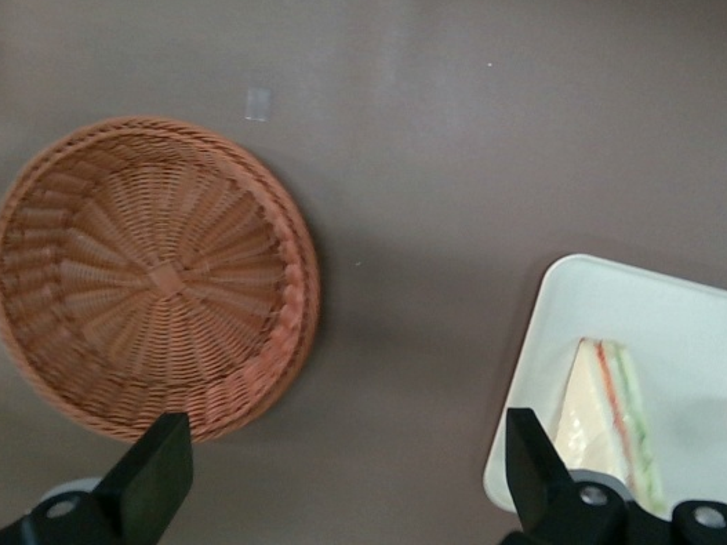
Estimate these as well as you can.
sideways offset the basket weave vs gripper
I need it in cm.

Left by 20.7 cm

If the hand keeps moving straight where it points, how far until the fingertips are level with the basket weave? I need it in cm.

About 34.1 cm

